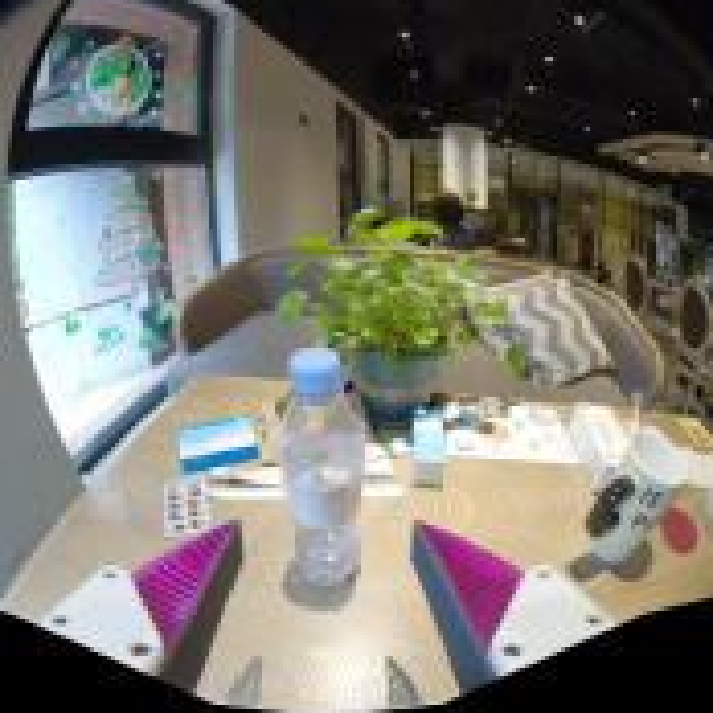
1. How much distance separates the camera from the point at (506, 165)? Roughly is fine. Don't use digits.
Five hundred six centimetres
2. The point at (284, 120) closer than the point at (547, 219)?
Yes
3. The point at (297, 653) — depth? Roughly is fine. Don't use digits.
Twenty-one centimetres
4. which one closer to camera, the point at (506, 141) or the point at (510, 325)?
The point at (510, 325)
